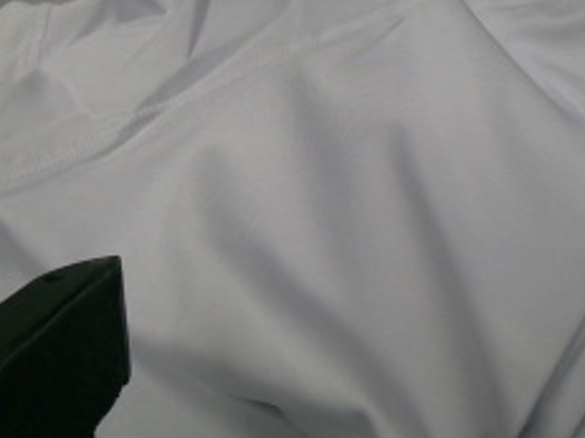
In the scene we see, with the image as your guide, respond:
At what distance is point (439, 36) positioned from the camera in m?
0.184

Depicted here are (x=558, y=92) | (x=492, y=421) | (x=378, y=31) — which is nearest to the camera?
(x=492, y=421)

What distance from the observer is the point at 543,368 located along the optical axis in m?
0.116

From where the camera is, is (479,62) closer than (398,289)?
No

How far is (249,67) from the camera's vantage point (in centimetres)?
19.0

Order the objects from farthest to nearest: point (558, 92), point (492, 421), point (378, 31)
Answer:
point (378, 31) → point (558, 92) → point (492, 421)

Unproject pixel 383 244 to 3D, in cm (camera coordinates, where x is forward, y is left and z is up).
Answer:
(13.7, -2.3, -0.6)

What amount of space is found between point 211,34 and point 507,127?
0.359ft

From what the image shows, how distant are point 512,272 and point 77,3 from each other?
0.186 m

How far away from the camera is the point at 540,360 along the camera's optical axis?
0.385ft

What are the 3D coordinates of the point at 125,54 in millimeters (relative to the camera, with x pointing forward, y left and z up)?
(201, 58, 58)

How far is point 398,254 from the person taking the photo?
0.442 ft

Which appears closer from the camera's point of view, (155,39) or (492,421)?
(492,421)

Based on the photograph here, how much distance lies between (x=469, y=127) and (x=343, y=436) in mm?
99

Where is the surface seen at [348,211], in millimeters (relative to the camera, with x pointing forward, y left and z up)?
(146, -15, 2)

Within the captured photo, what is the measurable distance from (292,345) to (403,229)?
45 millimetres

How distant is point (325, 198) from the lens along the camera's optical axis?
0.493ft

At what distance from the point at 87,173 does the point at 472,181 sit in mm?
115

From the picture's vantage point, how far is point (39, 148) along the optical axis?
181mm

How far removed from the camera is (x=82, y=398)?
0.242 ft

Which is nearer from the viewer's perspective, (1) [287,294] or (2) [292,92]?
(1) [287,294]

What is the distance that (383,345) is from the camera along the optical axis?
113 mm

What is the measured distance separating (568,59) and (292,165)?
9.4 cm
